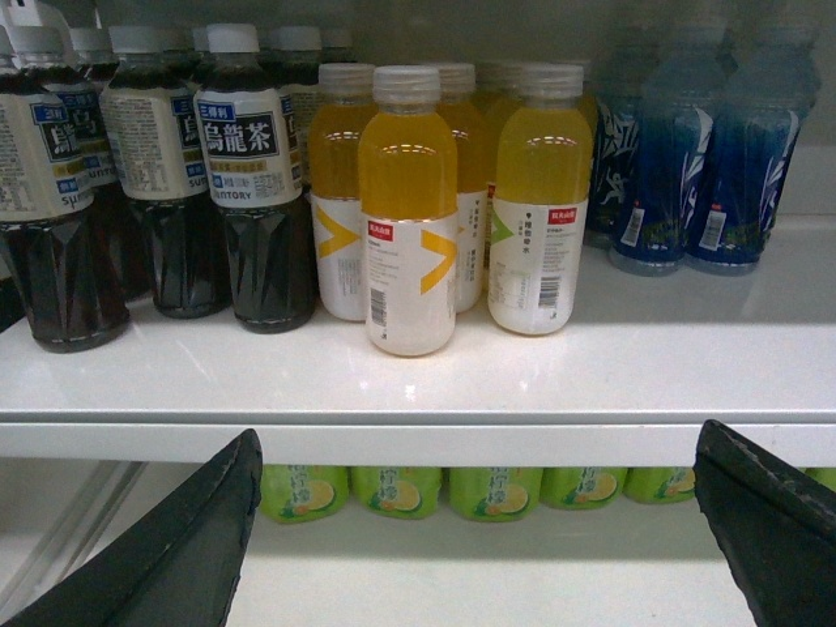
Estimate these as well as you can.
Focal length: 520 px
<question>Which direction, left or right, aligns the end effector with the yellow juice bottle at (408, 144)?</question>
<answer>Left, I think.</answer>
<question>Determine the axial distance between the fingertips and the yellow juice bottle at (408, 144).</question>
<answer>24.4 cm.</answer>
